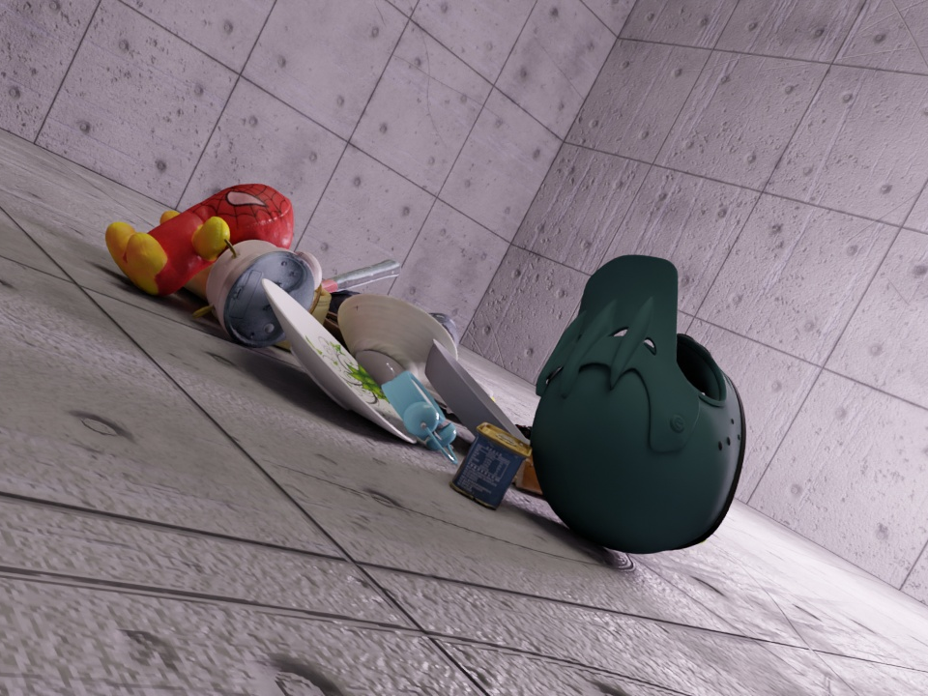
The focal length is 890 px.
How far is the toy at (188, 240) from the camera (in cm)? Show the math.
Endpoints: (114, 263), (292, 208)
Actual span: about 21.7 cm
Span in pixels = sqrt((292 - 114)^2 + (263 - 208)^2) = 186 px
Distance = focal length * actual span / span in pixels = 890 * 21.7 / 186 = 103.8 cm
